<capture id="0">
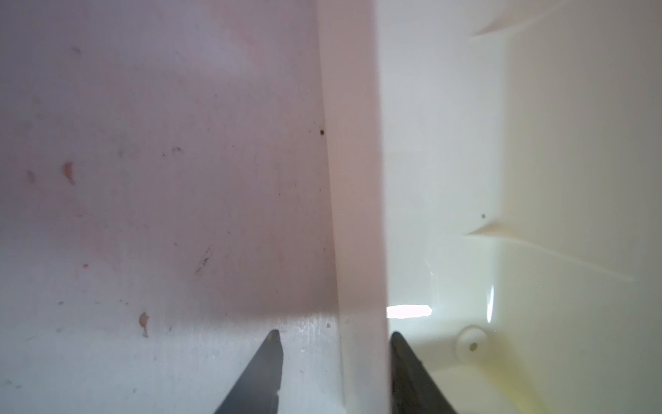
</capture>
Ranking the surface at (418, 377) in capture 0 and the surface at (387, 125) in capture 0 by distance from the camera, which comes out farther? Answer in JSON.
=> {"value": "surface at (387, 125) in capture 0"}
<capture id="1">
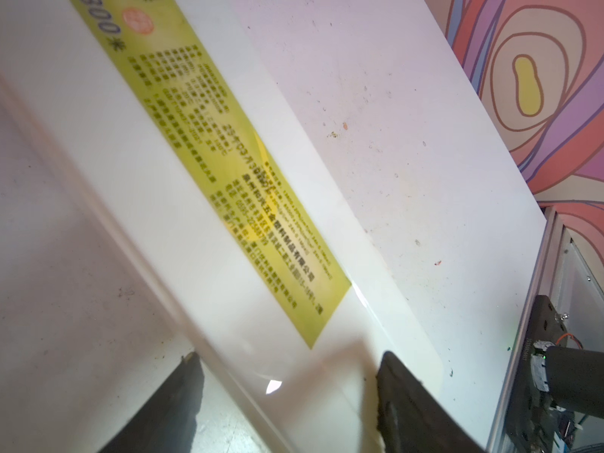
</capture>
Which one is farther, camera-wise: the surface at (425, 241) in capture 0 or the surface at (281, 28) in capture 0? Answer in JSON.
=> {"value": "surface at (425, 241) in capture 0"}
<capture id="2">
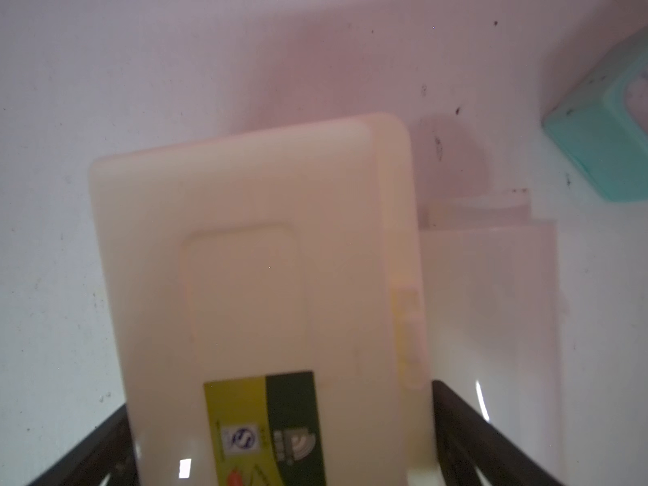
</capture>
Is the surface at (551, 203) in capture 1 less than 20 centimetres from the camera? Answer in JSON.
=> {"value": false}
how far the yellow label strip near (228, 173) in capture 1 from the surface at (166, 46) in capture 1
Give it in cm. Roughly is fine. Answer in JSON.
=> {"value_cm": 5}
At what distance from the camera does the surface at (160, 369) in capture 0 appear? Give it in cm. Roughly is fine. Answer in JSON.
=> {"value_cm": 11}
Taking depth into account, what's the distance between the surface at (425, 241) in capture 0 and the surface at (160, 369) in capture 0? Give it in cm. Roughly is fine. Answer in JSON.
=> {"value_cm": 13}
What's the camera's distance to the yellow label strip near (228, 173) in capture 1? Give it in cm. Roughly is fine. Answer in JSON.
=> {"value_cm": 8}
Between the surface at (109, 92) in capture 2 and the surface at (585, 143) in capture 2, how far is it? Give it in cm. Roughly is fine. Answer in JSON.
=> {"value_cm": 26}
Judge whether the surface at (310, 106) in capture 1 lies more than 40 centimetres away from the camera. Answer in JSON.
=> {"value": false}
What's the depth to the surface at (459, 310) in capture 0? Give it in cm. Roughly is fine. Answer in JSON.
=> {"value_cm": 13}
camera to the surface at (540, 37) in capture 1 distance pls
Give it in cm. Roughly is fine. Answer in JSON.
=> {"value_cm": 39}
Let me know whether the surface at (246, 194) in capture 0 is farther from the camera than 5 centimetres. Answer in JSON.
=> {"value": true}
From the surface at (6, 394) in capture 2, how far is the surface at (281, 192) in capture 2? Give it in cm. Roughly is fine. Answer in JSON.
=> {"value_cm": 23}
